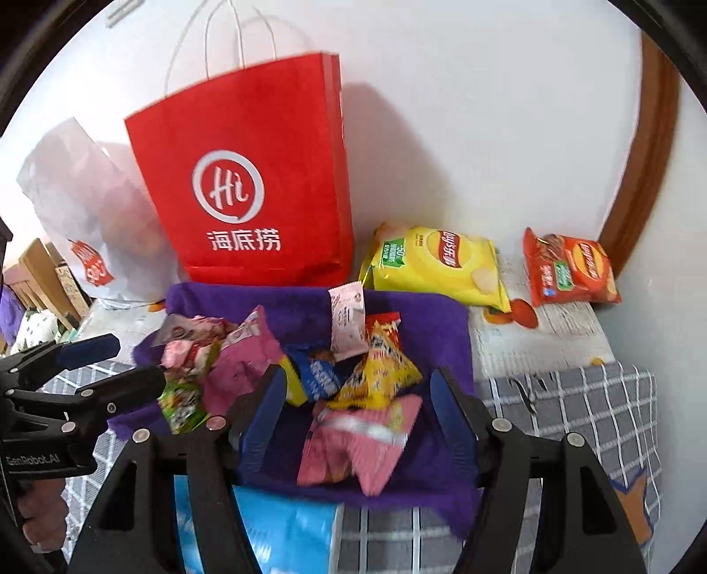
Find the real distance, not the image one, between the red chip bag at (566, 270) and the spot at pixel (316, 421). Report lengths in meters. approx. 0.379 meters
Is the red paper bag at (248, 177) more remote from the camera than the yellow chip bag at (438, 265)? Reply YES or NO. NO
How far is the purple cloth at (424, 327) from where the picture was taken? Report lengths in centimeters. approx. 27.6 centimeters
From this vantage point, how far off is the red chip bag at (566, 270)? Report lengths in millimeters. approx. 309 millimeters
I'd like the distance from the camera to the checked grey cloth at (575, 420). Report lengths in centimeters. approx. 20.2 centimeters
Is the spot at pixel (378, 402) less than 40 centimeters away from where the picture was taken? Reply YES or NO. YES
